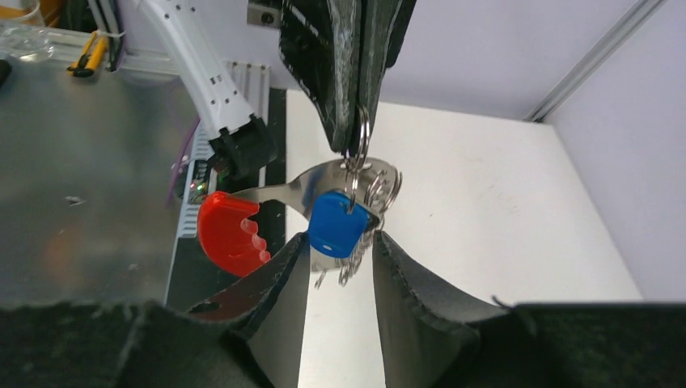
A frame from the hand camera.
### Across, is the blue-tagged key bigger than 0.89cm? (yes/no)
yes

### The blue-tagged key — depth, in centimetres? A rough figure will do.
14cm

